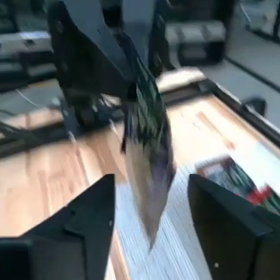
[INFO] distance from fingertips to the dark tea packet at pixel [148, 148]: 16 millimetres
